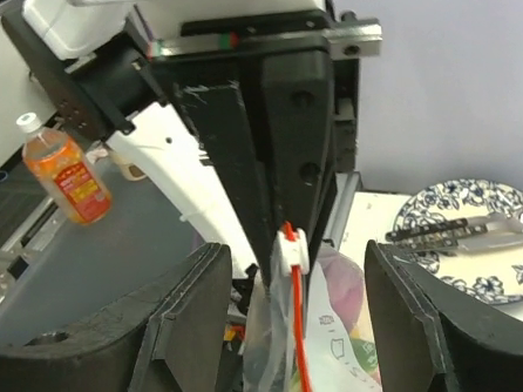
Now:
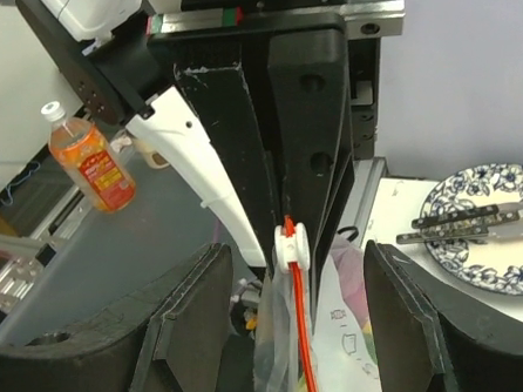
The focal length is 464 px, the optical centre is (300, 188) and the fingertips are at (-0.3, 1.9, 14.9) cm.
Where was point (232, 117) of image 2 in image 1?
[227, 131]
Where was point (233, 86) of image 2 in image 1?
[229, 102]
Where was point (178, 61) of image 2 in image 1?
[178, 81]
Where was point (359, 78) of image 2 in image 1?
[341, 95]
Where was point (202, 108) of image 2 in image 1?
[199, 123]
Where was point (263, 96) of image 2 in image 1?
[257, 112]
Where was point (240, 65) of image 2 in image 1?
[237, 83]
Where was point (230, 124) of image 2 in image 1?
[225, 138]
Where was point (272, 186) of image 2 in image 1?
[264, 195]
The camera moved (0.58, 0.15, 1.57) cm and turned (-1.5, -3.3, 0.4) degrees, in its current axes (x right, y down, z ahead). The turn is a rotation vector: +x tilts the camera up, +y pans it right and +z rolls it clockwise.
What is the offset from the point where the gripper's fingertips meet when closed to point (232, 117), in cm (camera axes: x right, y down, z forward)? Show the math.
Same point in image 1: (227, 131)
Lens distortion: small
With the camera's turn undone = (227, 131) rotated by (1.5, 3.3, -0.4) degrees = (254, 120)
Shift in x = 254 − 232 = 22 px
Pixels from centre = 254 − 300 = -46 px
Depth = (focal length × move right − pixels from centre × move ahead) / shift = (464 × 0.58 − (-46) × 1.57) / 22 = (269.12 − (-72.22)) / 22 = 341.34 / 22 = 15.5 cm
Right of the camera = (x − centre x) × depth / focal length = (232 − 300) × 15.5 / 464 = -2.3 cm
Down from the camera = (y − centre y) × depth / focal length = (117 − 188) × 15.5 / 464 = -2.4 cm
From the fingertips = (right, down, depth) − fingertips = (-2.3, -2.4, 15.5) − (-0.3, 1.9, 14.9) = (-2.0, -4.3, 0.6) cm
Is that point where the fingertips would close? no
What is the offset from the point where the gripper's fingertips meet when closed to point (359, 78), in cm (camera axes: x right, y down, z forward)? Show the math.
Same point in image 1: (341, 95)
Lens distortion: small
With the camera's turn undone = (341, 95) rotated by (1.5, 3.3, -0.4) degrees = (368, 81)
Shift in x = 368 − 359 = 9 px, too small to triangulate
Estimated depth ≈ 17.5 cm
Right of the camera = (x − centre x) × depth / focal length = (359 − 300) × 17.5 / 464 = 2.2 cm
Down from the camera = (y − centre y) × depth / focal length = (78 − 188) × 17.5 / 464 = -4.1 cm
From the fingertips = (right, down, depth) − fingertips = (2.2, -4.1, 17.5) − (-0.3, 1.9, 14.9) = (2.5, -6.0, 2.6) cm
Is that point where the fingertips would close? no
